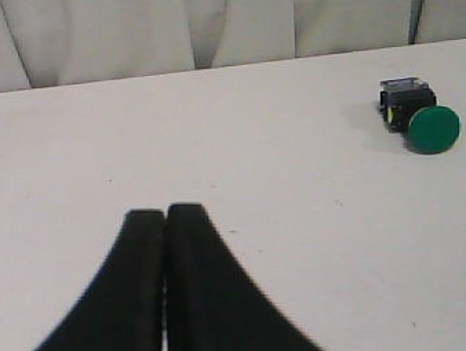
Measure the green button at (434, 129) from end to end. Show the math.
Physical size ≈ 3.6 cm
Edges: (408, 129), (459, 129)
Apparent size = 459 - 408 = 51 px
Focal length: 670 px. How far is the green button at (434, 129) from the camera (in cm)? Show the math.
Depth = focal length · physical size / apparent size = 670 · 3.6 / 51 = 47.3 cm
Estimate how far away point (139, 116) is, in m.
0.605
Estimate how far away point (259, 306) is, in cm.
8.4
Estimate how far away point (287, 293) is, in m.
0.391
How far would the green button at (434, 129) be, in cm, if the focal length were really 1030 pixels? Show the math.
Depth = focal length · physical size / apparent size = 1030 · 3.6 / 51 = 72.7 cm
